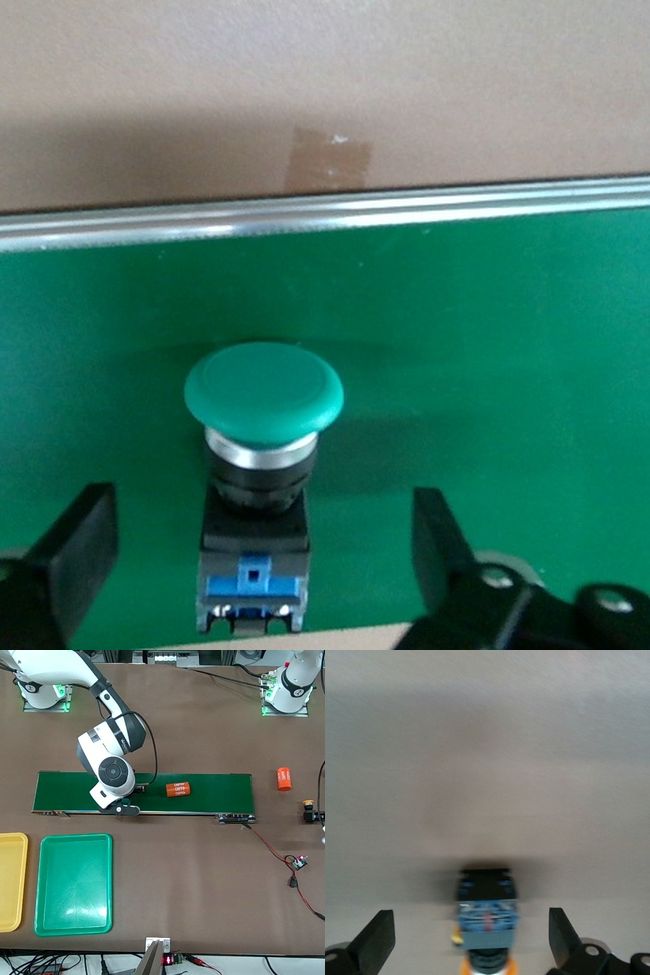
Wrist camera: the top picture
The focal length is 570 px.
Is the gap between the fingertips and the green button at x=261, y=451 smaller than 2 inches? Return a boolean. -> true
